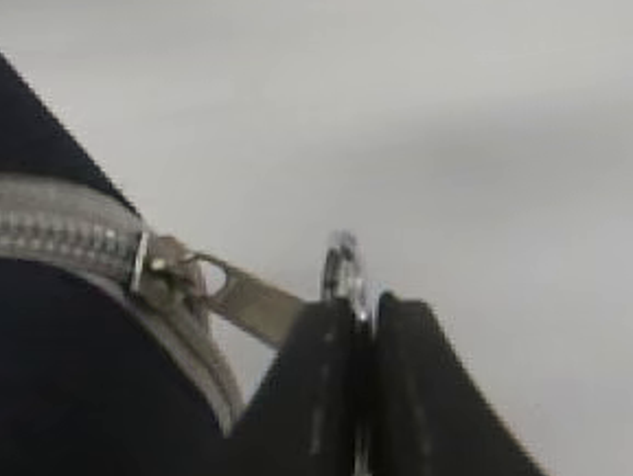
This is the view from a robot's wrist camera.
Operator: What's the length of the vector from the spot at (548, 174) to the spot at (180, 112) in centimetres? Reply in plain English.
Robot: Around 14.2 cm.
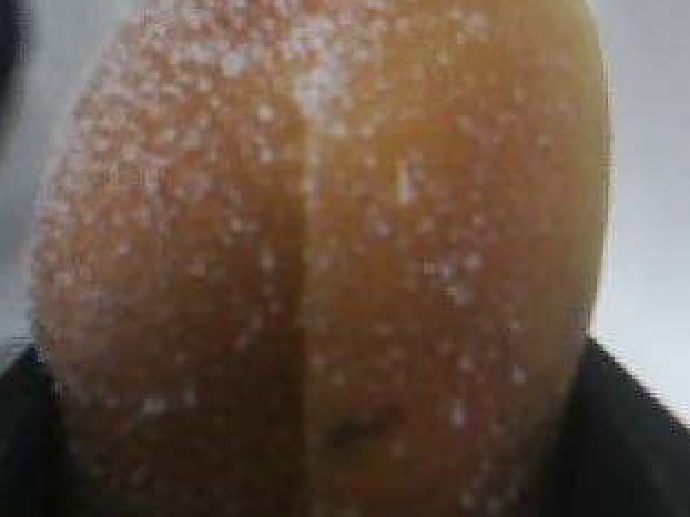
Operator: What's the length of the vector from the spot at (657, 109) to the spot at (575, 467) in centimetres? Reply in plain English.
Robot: Around 16.4 cm.
